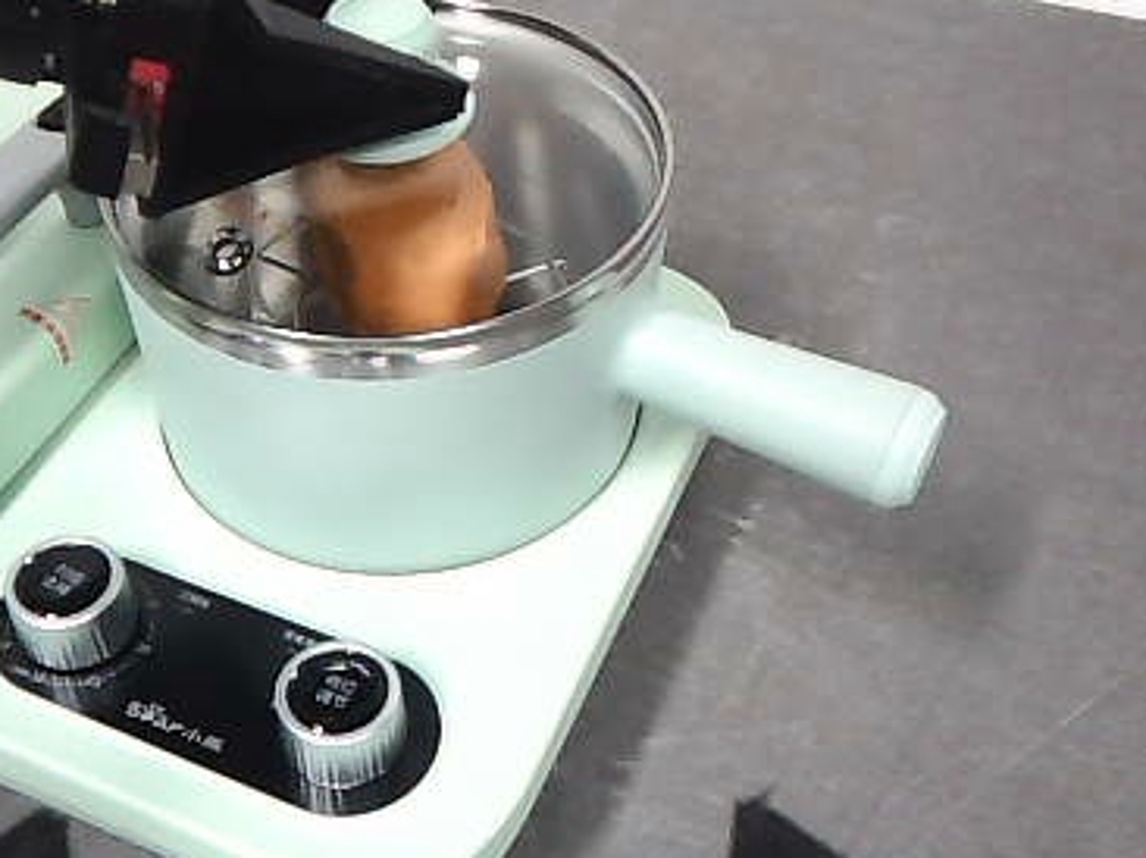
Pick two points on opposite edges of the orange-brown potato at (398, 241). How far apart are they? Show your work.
True size: about 5.2 cm
Opposite edges: (315, 257), (500, 222)
Size in pixels = sqrt((500 - 315)^2 + (257 - 222)^2) = 188 px
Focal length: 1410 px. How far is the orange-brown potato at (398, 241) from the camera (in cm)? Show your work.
Distance from the camera = focal length * true size / size in pixels = 1410 * 5.2 / 188 = 39.0 cm
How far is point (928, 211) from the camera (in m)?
0.585
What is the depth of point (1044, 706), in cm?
43.0
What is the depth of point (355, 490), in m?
0.379
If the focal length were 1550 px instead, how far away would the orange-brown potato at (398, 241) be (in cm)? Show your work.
Distance from the camera = focal length * true size / size in pixels = 1550 * 5.2 / 188 = 42.9 cm
